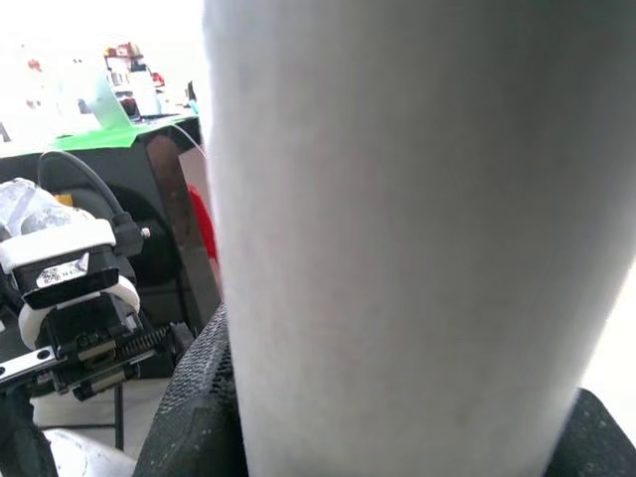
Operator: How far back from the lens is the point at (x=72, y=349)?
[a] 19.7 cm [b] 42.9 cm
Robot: [a]
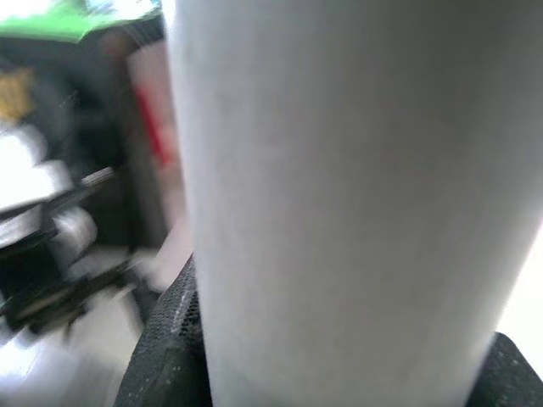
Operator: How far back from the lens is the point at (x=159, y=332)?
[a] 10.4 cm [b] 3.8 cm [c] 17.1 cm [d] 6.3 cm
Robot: [d]
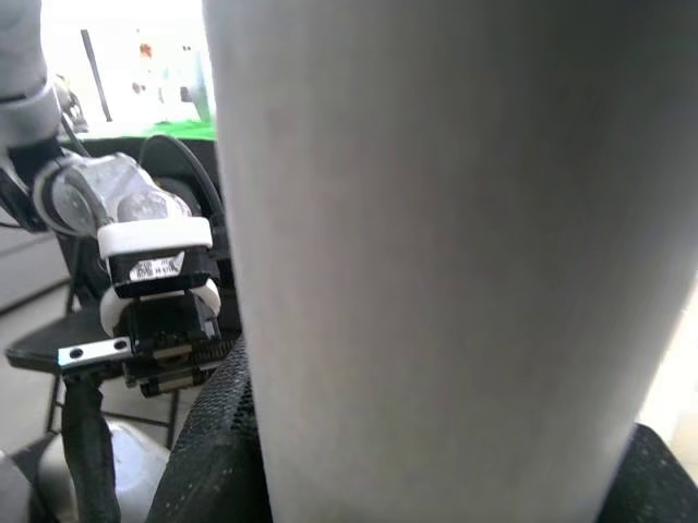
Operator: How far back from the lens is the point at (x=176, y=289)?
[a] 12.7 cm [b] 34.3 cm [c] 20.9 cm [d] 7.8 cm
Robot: [c]
